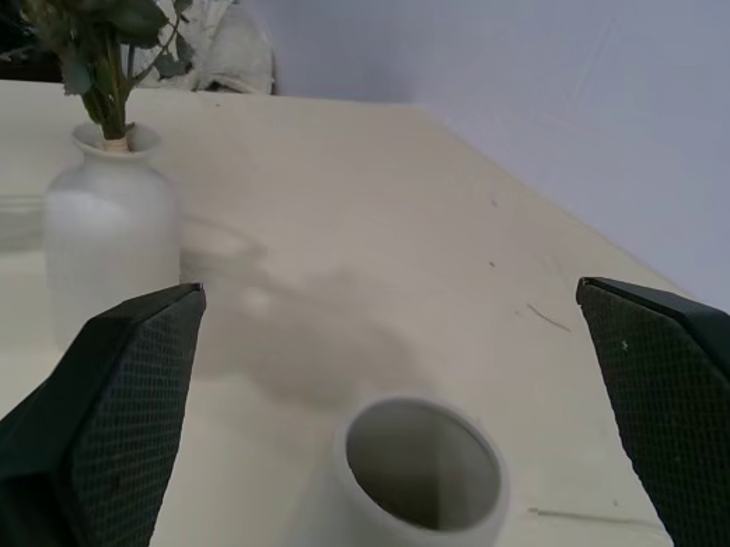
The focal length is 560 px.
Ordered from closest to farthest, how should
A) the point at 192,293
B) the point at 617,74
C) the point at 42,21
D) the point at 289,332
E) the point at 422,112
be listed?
1. the point at 192,293
2. the point at 42,21
3. the point at 289,332
4. the point at 617,74
5. the point at 422,112

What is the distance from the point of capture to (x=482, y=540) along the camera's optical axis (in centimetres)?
15.3

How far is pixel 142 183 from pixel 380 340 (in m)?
0.211

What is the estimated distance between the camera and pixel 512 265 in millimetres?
579

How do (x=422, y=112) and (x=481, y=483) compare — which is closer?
(x=481, y=483)

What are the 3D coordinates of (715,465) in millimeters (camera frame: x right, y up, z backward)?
(43, -24, -68)

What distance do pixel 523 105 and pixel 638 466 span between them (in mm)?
801

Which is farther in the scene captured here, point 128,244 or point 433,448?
point 128,244

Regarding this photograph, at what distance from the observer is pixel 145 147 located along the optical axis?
299 mm

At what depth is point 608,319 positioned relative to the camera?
0.095 m

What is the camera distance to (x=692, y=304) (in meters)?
0.080

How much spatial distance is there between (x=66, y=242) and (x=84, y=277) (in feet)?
0.070

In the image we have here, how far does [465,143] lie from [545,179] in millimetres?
162

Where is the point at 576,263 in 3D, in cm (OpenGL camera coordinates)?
(23.6, 1.1, -62.3)

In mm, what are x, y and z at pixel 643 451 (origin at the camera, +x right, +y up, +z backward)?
(41, -27, -83)

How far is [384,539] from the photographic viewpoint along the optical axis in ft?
0.490

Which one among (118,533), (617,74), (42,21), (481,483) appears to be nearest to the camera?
(118,533)

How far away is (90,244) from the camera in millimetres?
286

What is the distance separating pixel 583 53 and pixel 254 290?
22.08 inches

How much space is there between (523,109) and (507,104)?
3.2cm

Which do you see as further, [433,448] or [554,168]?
[554,168]

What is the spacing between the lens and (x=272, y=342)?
0.391 m

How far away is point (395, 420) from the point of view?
0.610 feet
